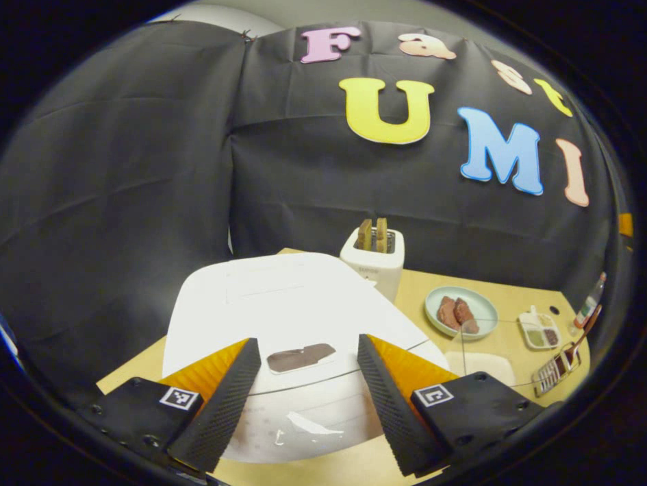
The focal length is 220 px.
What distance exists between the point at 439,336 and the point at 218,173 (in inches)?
40.90

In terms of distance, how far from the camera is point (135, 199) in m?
0.528

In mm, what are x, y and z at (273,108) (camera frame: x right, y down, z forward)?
(-200, -662, 762)

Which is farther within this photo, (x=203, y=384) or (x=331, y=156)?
(x=331, y=156)

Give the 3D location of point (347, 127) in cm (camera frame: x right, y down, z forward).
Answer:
(9.9, -49.3, 71.5)

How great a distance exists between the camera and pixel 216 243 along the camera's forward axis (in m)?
0.904

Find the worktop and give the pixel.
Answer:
(515, 299)

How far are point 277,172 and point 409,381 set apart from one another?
0.903 m

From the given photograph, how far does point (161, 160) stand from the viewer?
58.0 centimetres

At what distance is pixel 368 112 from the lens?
0.674 metres

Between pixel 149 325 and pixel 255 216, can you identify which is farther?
pixel 255 216

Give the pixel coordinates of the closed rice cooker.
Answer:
[290, 320]

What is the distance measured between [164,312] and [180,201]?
0.528m

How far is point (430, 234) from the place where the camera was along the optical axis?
747 mm

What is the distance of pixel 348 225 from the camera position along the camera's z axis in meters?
0.840

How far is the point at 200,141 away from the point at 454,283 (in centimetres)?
116.0

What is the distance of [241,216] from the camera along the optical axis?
3.218ft

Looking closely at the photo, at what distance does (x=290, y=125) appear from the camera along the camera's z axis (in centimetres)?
77.3

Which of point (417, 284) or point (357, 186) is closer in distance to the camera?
point (417, 284)
